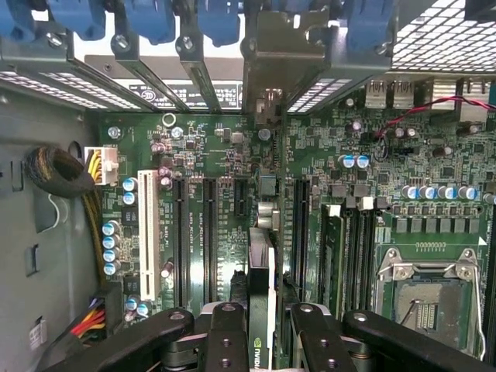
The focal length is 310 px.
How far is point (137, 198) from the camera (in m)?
0.20
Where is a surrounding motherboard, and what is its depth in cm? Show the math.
Location: (377, 225)
Opposite edges: (119, 238), (490, 230)
Size in the image = sqrt((490 - 119)^2 + (238 - 230)^2) = 371 px
True size ≈ 26.2 cm
Distance = focal length * true size / size in the image = 310 * 26.2 / 371 = 21.9 cm
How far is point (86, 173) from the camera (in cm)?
16.8
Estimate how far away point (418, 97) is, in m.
0.19
